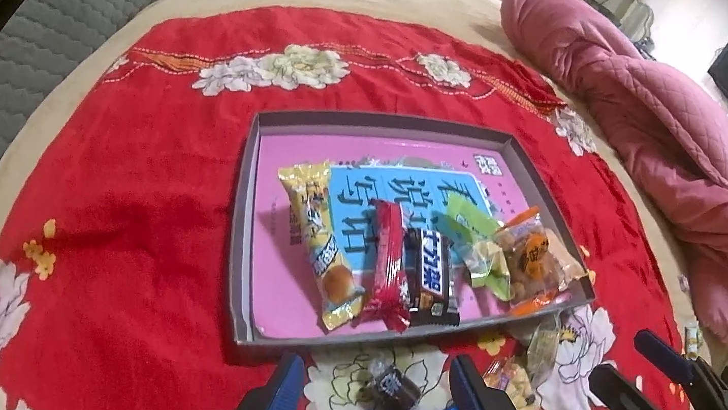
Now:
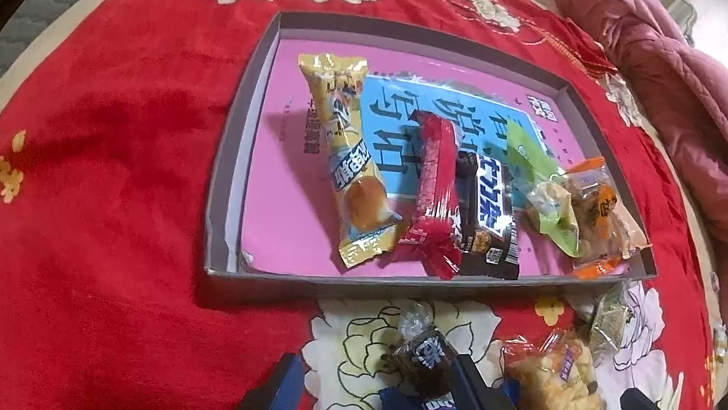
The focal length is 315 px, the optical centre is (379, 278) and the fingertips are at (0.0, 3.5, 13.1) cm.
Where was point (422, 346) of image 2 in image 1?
[384, 380]
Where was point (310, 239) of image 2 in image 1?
[301, 312]
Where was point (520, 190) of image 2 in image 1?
[459, 252]
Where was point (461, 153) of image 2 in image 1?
[410, 230]
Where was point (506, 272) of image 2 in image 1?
[449, 319]
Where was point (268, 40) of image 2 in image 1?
[252, 142]
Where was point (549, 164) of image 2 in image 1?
[490, 221]
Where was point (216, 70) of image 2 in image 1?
[213, 172]
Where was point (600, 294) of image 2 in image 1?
[537, 324]
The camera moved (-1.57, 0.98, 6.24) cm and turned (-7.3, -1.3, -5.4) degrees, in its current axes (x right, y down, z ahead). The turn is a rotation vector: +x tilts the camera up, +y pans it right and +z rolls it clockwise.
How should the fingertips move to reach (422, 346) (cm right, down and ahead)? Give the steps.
Match in image 1: (384, 380)
Lens distortion: small
Corrected for the turn = (384, 380) rotated by (7.3, 1.3, 5.4) degrees = (383, 338)
Parallax in x = 383 - 422 = -39 px
Pixels from centre = 383 - 379 = 4 px
Depth = (focal length * move right - pixels from centre * move ahead) / parallax = (315 * (-1.57) - 4 * 6.24) / (-39) = (-494.55 - 24.96) / (-39) = -519.51 / (-39) = 13.3 cm
Right of the camera ~ 1.9 cm
Down from the camera ~ 3.0 cm
From the fingertips = (right, down, depth) - fingertips = (1.9, 3.0, 13.3) - (0.0, 3.5, 13.1) = (1.9, -0.5, 0.2) cm
Between the fingers? yes
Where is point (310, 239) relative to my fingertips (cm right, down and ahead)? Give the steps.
Match in image 1: (301, 312)
Lens distortion: small
Corrected for the turn = (301, 312) rotated by (7.3, 1.3, 5.4) degrees = (308, 265)
Parallax in y = 265 - 239 = 26 px
Pixels from centre = 265 - 278 = -13 px
Depth = (focal length * move down - pixels from centre * move ahead) / parallax = (315 * 0.98 - (-13) * 6.24) / 26 = (308.7 - (-81.12)) / 26 = 389.82 / 26 = 15.0 cm
Right of the camera = (x - centre x) * depth / focal length = (310 - 379) * 15.0 / 315 = -3.3 cm
Down from the camera = (y - centre y) * depth / focal length = (239 - 278) * 15.0 / 315 = -1.9 cm
From the fingertips = (right, down, depth) - fingertips = (-3.3, -1.9, 15.0) - (0.0, 3.5, 13.1) = (-3.3, -5.4, 1.9) cm
Between the fingers? no
